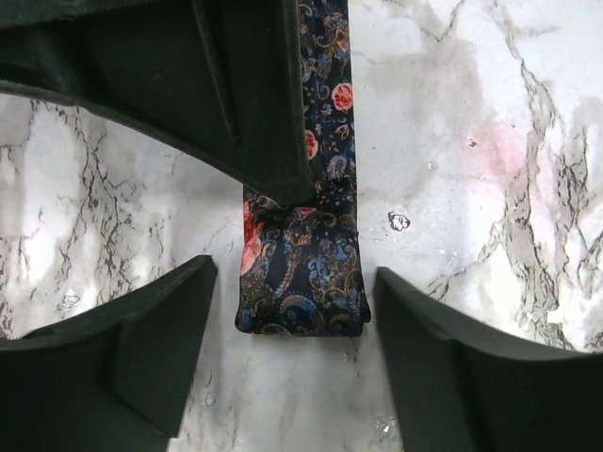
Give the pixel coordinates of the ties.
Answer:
(301, 273)

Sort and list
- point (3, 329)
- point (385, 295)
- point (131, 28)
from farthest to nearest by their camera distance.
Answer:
point (3, 329), point (385, 295), point (131, 28)

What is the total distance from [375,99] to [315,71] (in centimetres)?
3.1

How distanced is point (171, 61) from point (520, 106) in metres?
0.151

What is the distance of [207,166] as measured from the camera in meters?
0.160

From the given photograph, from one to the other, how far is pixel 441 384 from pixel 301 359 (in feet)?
0.270

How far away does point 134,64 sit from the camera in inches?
3.95

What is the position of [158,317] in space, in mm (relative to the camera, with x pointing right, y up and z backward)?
(-38, -23, -96)

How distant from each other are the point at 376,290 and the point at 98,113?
11.3 cm

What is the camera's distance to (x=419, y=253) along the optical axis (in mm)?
156

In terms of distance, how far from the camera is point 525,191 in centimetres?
16.1

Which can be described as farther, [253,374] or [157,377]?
[253,374]

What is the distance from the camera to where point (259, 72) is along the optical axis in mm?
109

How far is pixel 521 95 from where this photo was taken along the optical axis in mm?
168

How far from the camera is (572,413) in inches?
1.68

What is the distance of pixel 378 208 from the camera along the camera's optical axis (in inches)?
6.25

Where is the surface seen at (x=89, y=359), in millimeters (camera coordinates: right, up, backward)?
(-39, -23, -67)
